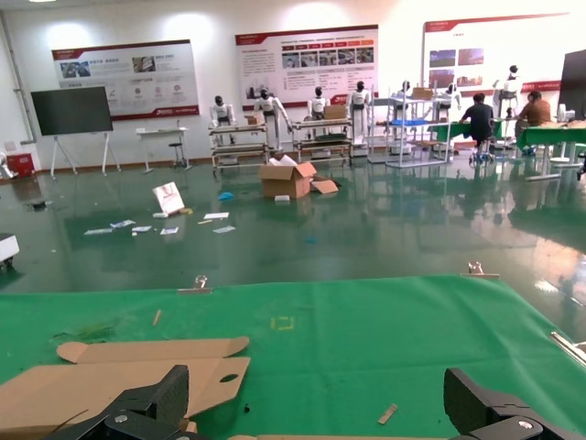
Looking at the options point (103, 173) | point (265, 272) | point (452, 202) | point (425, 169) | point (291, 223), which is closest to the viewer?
point (265, 272)

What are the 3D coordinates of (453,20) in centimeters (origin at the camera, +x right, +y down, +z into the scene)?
(287.1, -364.6, 642.3)

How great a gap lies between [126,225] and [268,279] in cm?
210.2

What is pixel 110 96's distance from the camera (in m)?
6.580

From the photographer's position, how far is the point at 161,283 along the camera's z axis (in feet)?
8.526

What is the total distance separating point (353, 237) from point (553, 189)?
123.53 inches

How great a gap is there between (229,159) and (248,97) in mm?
1299

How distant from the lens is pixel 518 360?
1.626 feet

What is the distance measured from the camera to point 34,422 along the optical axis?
38.7 cm

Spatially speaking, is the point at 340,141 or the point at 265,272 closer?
the point at 265,272

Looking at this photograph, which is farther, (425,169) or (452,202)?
(425,169)

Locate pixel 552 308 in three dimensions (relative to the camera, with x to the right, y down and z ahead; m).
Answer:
(1.553, 0.519, 2.139)

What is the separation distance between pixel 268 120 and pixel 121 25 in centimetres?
307.3

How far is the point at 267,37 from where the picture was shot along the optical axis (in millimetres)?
6619

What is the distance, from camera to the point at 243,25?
21.418 ft

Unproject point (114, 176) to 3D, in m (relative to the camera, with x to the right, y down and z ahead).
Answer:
(-3.320, -0.844, 6.579)

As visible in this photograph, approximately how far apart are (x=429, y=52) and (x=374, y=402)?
726.7cm

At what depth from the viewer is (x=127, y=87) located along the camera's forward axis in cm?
658.1

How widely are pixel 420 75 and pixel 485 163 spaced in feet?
6.781

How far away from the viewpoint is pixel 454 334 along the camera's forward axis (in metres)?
0.564

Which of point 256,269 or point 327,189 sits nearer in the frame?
point 256,269

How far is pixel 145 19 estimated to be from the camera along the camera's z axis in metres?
6.330

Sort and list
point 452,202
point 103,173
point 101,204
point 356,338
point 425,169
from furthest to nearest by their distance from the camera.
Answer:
point 103,173 → point 425,169 → point 101,204 → point 452,202 → point 356,338
